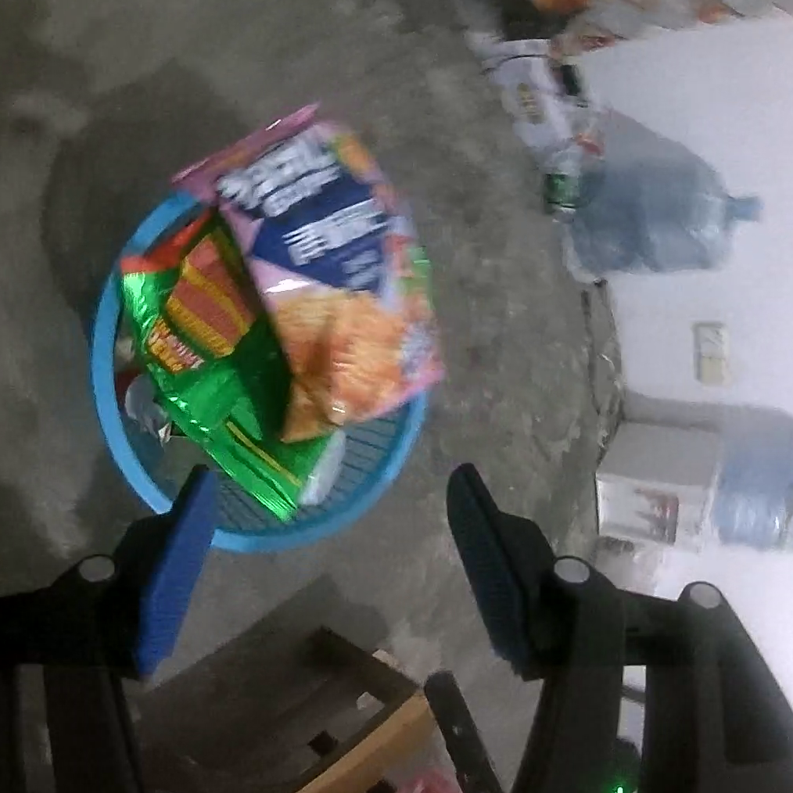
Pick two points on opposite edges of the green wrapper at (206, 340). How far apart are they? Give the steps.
Physical span ≈ 18.2 cm
Edge pixels: (160, 242), (290, 515)
Apparent span = √((290 − 160)² + (515 − 242)²) = 302 px
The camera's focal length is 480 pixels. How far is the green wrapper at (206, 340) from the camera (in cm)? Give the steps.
Depth = focal length × physical span / apparent span = 480 × 18.2 / 302 = 28.9 cm
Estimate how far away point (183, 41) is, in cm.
44.9
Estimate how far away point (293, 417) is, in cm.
29.8
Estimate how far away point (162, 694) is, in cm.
46.7
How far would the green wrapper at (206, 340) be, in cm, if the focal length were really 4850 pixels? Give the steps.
Depth = focal length × physical span / apparent span = 4850 × 18.2 / 302 = 292.3 cm
